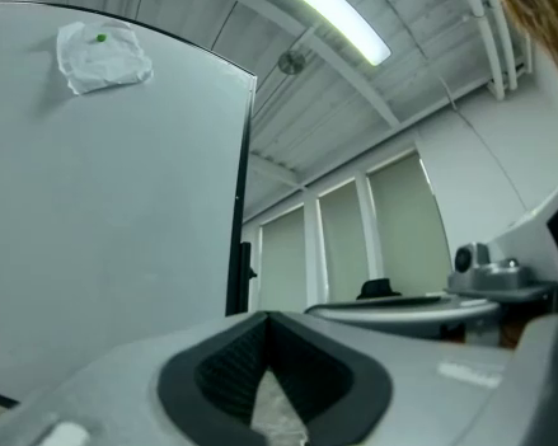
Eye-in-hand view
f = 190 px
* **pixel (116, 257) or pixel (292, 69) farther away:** pixel (292, 69)
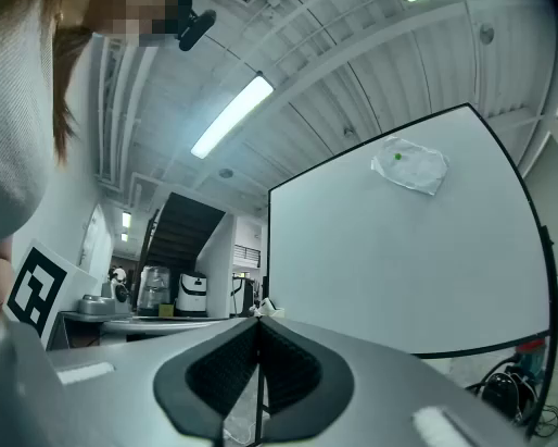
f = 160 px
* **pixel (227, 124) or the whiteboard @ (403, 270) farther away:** pixel (227, 124)
